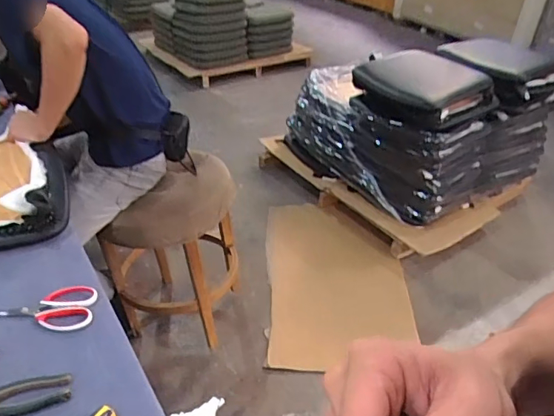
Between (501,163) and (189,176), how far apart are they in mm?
1745

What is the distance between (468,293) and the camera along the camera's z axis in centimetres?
214.2

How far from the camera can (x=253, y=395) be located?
154.5 cm

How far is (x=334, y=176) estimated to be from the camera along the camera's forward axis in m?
2.498

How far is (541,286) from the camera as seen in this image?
86.33 inches

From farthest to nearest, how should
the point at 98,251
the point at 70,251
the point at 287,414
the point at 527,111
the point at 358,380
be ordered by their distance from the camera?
1. the point at 527,111
2. the point at 98,251
3. the point at 287,414
4. the point at 70,251
5. the point at 358,380

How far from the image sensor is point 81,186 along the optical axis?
134.4cm

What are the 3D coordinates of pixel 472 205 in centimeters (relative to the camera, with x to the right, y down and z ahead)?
(94.8, -0.3, 243.9)

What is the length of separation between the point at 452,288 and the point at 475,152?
657mm

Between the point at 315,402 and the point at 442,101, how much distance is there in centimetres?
134.1

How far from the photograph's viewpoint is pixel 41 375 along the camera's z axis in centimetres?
72.4

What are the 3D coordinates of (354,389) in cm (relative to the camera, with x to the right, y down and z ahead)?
(3.3, 7.7, 20.5)

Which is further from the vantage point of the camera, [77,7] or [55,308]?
[77,7]

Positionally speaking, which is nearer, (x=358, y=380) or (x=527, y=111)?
(x=358, y=380)

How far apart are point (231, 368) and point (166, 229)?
52.1 centimetres

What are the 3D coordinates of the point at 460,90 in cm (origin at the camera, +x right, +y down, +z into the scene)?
(78.7, -49.5, 220.0)

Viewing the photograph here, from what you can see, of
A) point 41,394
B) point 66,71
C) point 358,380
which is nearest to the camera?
point 358,380

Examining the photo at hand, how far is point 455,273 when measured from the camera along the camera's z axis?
2.190 meters

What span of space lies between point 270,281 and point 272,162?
88.1 centimetres

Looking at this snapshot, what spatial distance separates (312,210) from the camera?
2414 millimetres

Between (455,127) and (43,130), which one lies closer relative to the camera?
(43,130)

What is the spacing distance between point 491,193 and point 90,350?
2314 millimetres

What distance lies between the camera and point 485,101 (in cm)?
231.7
